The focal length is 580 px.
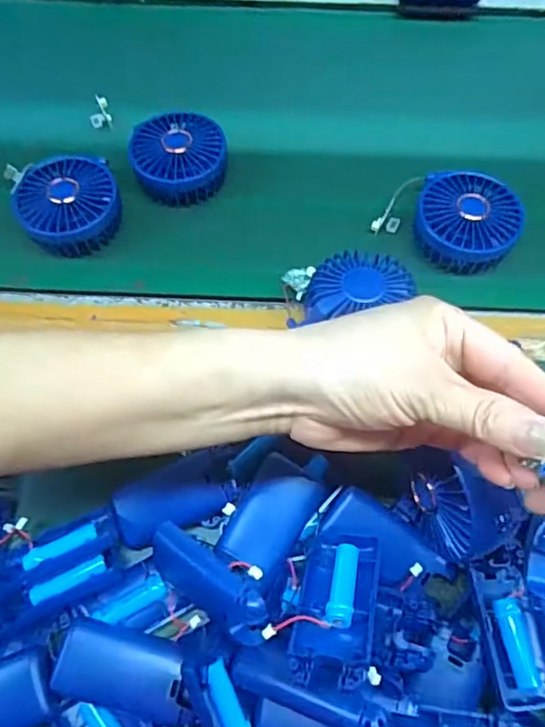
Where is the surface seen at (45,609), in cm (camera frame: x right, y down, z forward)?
(-14.3, 15.5, 36.3)

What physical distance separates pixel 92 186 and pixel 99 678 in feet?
1.22

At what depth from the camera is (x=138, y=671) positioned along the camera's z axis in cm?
35.7

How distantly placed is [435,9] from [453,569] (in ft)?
1.93

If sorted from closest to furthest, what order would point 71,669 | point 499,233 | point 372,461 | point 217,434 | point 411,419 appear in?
1. point 411,419
2. point 217,434
3. point 71,669
4. point 372,461
5. point 499,233

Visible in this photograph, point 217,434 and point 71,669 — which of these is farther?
point 71,669

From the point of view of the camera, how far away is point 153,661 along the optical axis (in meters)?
0.36

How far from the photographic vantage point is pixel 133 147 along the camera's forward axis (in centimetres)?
50.7

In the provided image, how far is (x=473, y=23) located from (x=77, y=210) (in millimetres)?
485

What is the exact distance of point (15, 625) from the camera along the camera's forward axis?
1.162 ft

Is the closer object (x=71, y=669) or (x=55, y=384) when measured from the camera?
(x=55, y=384)

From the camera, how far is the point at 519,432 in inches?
9.29

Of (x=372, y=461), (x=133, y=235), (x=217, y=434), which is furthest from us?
(x=133, y=235)

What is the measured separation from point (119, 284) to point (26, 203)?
35.8cm

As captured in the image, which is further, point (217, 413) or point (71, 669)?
point (71, 669)

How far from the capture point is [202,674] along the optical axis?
1.081 ft

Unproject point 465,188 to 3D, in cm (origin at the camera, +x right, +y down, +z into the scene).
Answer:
(16.5, -14.9, 49.3)

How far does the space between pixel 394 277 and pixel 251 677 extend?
0.29m

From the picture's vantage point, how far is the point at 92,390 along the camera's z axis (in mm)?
268

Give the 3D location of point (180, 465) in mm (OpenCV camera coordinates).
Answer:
(-64, 71, 403)

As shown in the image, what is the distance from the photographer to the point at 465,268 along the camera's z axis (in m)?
0.49

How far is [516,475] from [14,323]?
40.0 cm

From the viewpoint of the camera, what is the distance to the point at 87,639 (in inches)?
13.94
